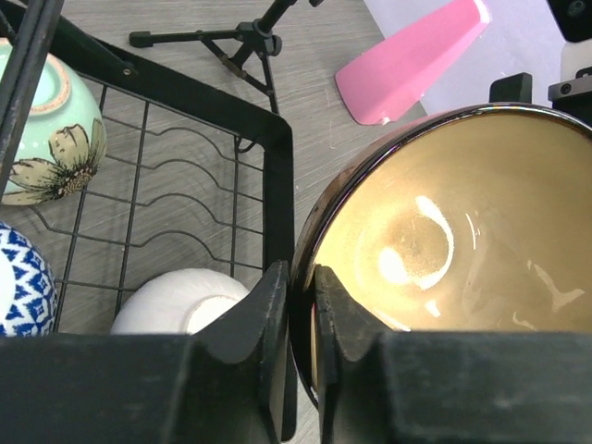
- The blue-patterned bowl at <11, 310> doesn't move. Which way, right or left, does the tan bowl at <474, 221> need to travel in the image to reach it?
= left
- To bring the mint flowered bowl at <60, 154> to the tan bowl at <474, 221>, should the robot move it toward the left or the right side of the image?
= right
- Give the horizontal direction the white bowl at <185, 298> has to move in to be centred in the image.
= right
